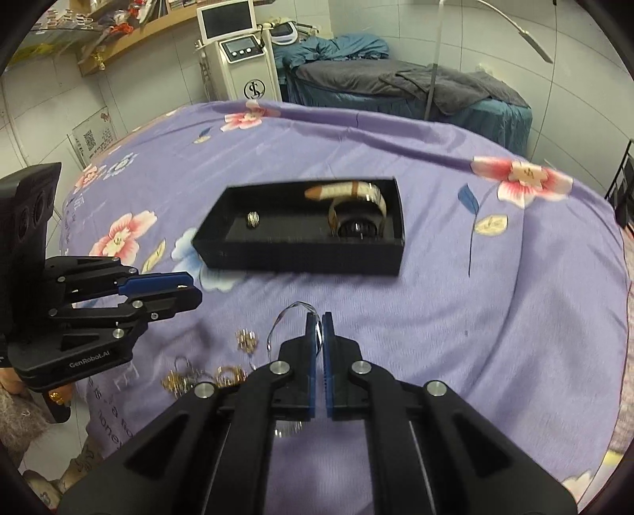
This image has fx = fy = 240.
Operator: What's the z-distance of the white machine at (x=242, y=60) from the camera, in millimetres?
Robot: The white machine at (x=242, y=60) sits about 987 mm away.
Operator: Would you say the treatment bed at (x=396, y=91) lies more than 1000 mm from where the camera is? (yes/no)
Robot: No
Operator: Is the spot at (x=182, y=154) more in the foreground than the tray at (x=301, y=260)? (yes/no)
Robot: No
Operator: Find out if the spot at (x=269, y=334) is farther than 400 mm from the camera
(yes/no)
Robot: No
Operator: Range to the spot at (x=373, y=307), in millimetres?
Robot: Roughly 188 mm.
